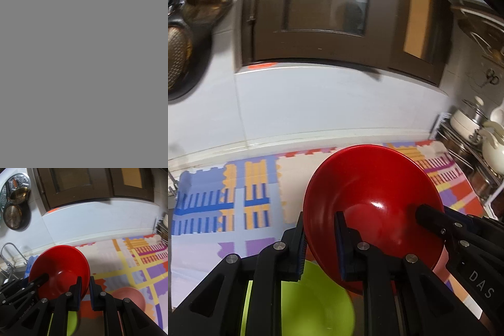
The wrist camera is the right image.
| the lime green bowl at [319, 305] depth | 18.2 centimeters. |
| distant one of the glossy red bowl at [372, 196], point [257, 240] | Point [257, 240]. |
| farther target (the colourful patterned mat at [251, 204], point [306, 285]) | The colourful patterned mat at [251, 204]. |
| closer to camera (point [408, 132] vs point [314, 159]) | Point [314, 159]. |
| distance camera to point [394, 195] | 15.3 centimeters. |
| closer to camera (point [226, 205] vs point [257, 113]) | Point [226, 205]. |
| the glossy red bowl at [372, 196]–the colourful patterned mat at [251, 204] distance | 27.2 centimeters. |
